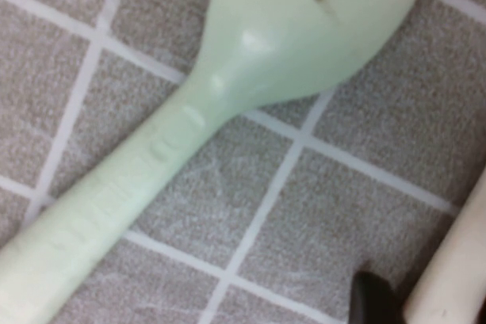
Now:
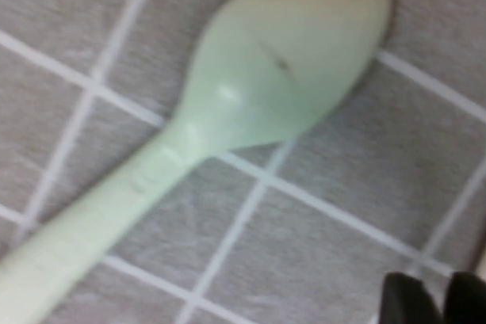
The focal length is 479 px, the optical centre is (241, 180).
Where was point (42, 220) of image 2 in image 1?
[55, 194]
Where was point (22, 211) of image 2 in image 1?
[33, 185]
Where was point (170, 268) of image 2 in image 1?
[198, 244]
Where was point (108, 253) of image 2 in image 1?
[130, 228]
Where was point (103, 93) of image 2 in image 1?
[111, 46]
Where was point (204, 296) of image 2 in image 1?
[238, 273]
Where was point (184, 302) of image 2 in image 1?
[217, 280]
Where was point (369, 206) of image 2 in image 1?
[424, 166]
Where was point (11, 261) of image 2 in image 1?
[24, 241]
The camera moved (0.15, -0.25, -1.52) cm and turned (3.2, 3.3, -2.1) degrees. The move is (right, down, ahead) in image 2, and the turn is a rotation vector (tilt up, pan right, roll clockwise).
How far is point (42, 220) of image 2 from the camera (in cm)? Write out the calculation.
In image 1: (55, 194)
Lens distortion: small
Without the rotation = (55, 194) rotated by (-3.2, -3.3, 2.1) degrees = (21, 214)
Parallax in x = 21 - 42 = -21 px
Pixels from centre = 21 - 241 = -220 px
Depth = (focal length * move right - pixels from centre * move ahead) / parallax = (479 * 0.15 - (-220) * (-1.52)) / (-21) = (71.85 - 334.4) / (-21) = -262.55 / (-21) = 12.5 cm
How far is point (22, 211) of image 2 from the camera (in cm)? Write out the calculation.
In image 1: (33, 185)
Lens distortion: small
Without the rotation = (33, 185) rotated by (-3.2, -3.3, 2.1) degrees = (-2, 204)
Parallax in x = -2 - 22 = -24 px
Pixels from centre = -2 - 241 = -243 px
Depth = (focal length * move right - pixels from centre * move ahead) / parallax = (479 * 0.15 - (-243) * (-1.52)) / (-24) = (71.85 - 369.36) / (-24) = -297.51 / (-24) = 12.4 cm
